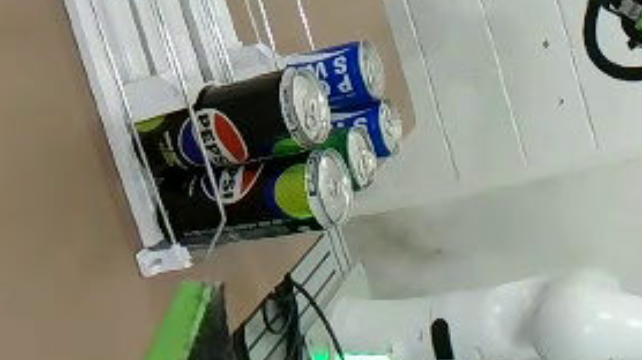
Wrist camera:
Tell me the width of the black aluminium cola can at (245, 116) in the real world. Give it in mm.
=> 52
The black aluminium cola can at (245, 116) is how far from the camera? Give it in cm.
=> 54.9
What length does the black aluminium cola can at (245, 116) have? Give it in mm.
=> 136
